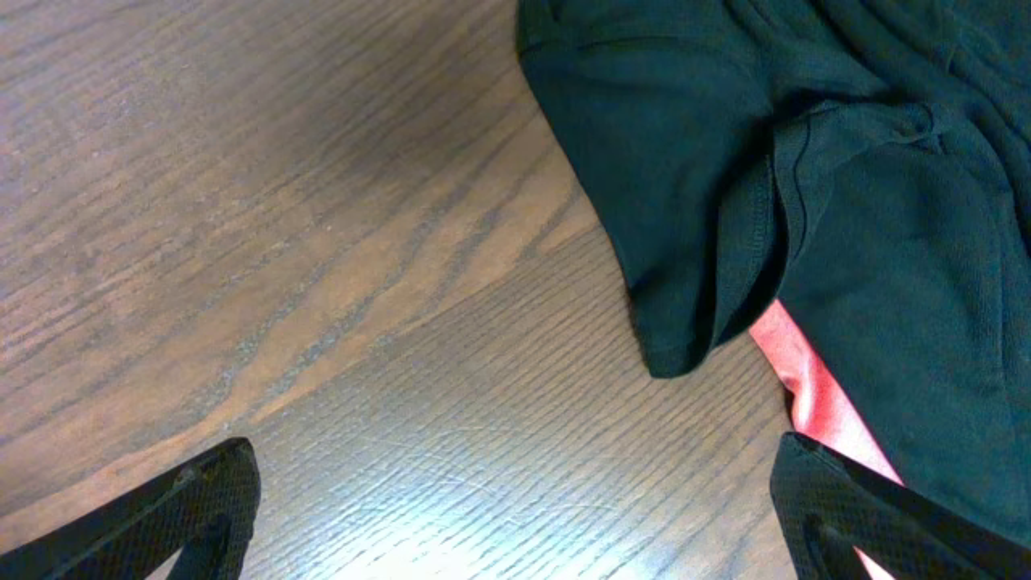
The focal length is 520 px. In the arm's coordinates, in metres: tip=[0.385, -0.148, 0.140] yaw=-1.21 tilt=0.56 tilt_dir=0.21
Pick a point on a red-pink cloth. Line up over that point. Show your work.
Red-pink cloth: at (825, 418)
Spot straight below the gripper: (483, 402)
Gap right in the image ~ 0.164 m
Gap up in the image ~ -0.008 m
Image right, in the arm's axes = (cos(yaw), sin(yaw)) = (cos(-1.21), sin(-1.21)) = (0.353, -0.936)
Image up, in the arm's axes = (-sin(yaw), cos(yaw)) = (0.936, 0.353)
Move = gap right * image right + gap up * image up = 0.164 * (0.353, -0.936) + (-0.008) * (0.936, 0.353) = (0.050, -0.156) m
Target = tip + move = (0.385, -0.148) + (0.050, -0.156) = (0.435, -0.304) m
Length of the move = sqrt(0.050**2 + (-0.156)**2) = 0.164 m
Lined up before moving (within 0.02 m)? 0.164 >= 0.02, so no
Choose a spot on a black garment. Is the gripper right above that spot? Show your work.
Black garment: at (793, 136)
Spot straight below the gripper: (483, 402)
Gap right in the image ~ 0.137 m
Gap up in the image ~ 0.120 m
Image right, in the arm's axes = (cos(yaw), sin(yaw)) = (cos(-1.21), sin(-1.21)) = (0.353, -0.936)
Image up, in the arm's axes = (-sin(yaw), cos(yaw)) = (0.936, 0.353)
Move = gap right * image right + gap up * image up = 0.137 * (0.353, -0.936) + 0.120 * (0.936, 0.353) = (0.161, -0.086) m
Target = tip + move = (0.385, -0.148) + (0.161, -0.086) = (0.546, -0.234) m
Length of the move = sqrt(0.161**2 + (-0.086)**2) = 0.183 m
Lined up (within 0.02 m)? 0.183 >= 0.02, so no
